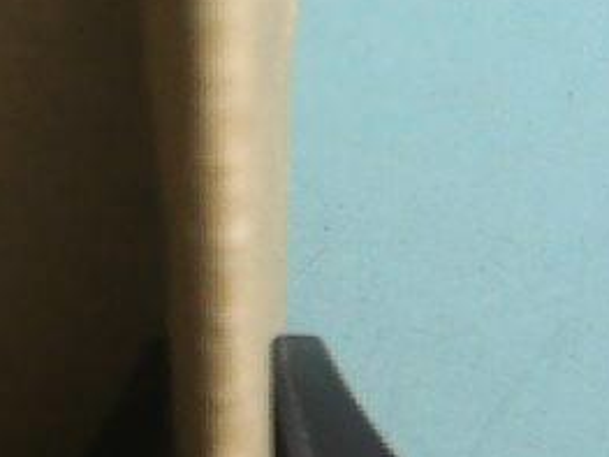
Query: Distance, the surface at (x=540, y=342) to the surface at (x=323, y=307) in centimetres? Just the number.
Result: 8.5
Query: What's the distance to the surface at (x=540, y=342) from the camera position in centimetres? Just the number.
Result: 43.3
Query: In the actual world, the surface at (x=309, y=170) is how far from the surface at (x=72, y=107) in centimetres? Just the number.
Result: 24.7
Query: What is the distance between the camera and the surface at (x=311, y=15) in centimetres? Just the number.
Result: 42.1
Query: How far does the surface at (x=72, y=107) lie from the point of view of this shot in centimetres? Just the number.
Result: 16.7
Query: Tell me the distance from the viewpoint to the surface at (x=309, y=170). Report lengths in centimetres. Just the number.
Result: 41.1
